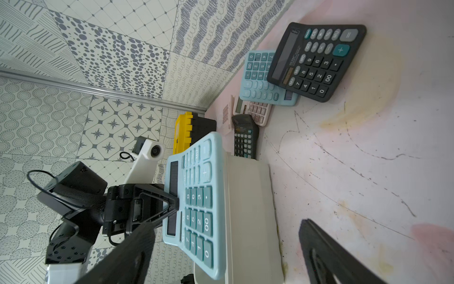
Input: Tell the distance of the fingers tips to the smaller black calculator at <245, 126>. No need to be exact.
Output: 41 centimetres
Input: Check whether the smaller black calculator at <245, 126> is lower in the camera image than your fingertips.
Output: no
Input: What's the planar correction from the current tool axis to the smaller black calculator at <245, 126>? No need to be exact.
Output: 6 centimetres to the right; 10 centimetres down
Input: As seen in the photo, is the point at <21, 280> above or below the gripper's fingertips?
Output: below
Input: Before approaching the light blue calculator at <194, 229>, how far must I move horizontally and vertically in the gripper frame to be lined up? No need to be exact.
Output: 3 centimetres to the left; 7 centimetres down
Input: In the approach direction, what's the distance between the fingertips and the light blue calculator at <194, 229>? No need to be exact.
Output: 5 centimetres
